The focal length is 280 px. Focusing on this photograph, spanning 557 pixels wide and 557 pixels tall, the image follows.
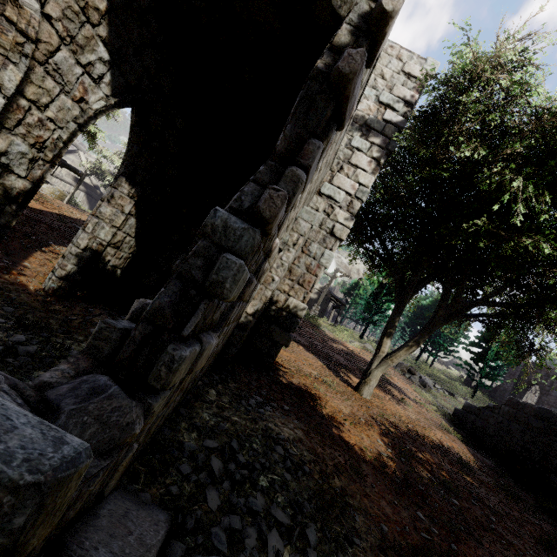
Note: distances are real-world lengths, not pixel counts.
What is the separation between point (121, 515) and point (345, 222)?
7261 mm

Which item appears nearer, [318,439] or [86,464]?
[86,464]

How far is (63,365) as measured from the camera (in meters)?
2.01

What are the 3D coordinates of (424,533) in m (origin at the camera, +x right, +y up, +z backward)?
(2.11, -3.69, -4.02)

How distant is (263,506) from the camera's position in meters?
3.11

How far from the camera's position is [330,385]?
27.6 feet

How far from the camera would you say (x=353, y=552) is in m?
3.13

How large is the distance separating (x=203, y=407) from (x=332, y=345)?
11805 millimetres

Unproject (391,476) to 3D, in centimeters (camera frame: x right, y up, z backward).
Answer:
(208, -365, -513)

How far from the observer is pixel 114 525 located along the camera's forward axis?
1.98m

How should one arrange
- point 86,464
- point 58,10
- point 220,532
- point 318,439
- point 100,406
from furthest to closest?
point 318,439, point 58,10, point 220,532, point 100,406, point 86,464

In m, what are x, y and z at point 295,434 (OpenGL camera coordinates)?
(0.29, -2.66, -4.75)

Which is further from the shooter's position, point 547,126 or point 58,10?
point 547,126

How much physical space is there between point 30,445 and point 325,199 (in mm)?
7730

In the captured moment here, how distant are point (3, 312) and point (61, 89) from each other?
10.8 ft

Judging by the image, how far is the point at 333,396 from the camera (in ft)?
24.7

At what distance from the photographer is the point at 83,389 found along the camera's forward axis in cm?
176

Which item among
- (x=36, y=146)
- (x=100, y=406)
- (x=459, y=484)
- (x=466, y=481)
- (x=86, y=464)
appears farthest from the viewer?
(x=466, y=481)

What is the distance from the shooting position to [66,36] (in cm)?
330

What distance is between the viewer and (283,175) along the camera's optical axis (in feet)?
9.80

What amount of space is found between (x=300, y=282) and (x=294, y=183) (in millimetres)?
4800

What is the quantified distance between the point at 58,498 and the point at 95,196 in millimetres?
28934

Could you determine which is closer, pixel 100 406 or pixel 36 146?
pixel 100 406
